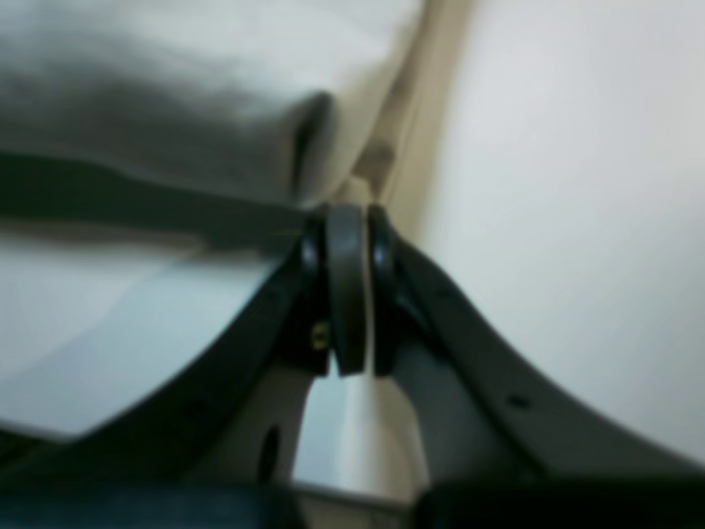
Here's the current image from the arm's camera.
the spot at <507, 354> depth value - 7 cm
the spot at <210, 110> to the spot at <501, 215> straight line - 9 cm
the spot at <668, 139> z distance from camera - 13 cm
camera-nearest of the spot at <210, 110> and the spot at <557, 430> - the spot at <557, 430>
camera depth of the spot at <501, 215> - 13 cm
the spot at <217, 248> camera range - 13 cm
estimated 3D distance, the spot at <163, 325> to the spot at <217, 248> - 3 cm
depth at the spot at <163, 325> - 13 cm
